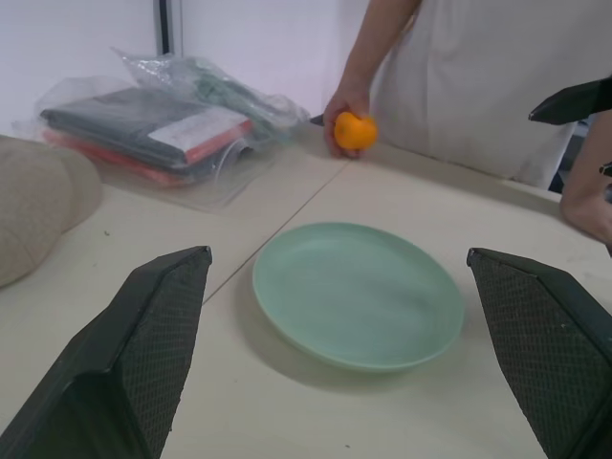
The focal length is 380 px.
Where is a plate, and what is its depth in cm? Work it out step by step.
Position in the image: (354, 294)
Edges: (255, 263), (459, 331)
Span in pixels = sqrt((459 - 255)**2 + (331 - 263)**2) = 215 px
Real span ~ 19.1 cm
Depth = focal length * real span / span in pixels = 380 * 19.1 / 215 = 33.8 cm
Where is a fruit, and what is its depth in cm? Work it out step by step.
Position in the image: (354, 133)
Edges: (335, 128), (375, 135)
Span in pixels = sqrt((375 - 335)**2 + (135 - 128)**2) = 41 px
Real span ~ 7.2 cm
Depth = focal length * real span / span in pixels = 380 * 7.2 / 41 = 66.7 cm
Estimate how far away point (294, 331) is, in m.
0.309
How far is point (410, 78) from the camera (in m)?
0.691
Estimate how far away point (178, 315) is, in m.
0.079
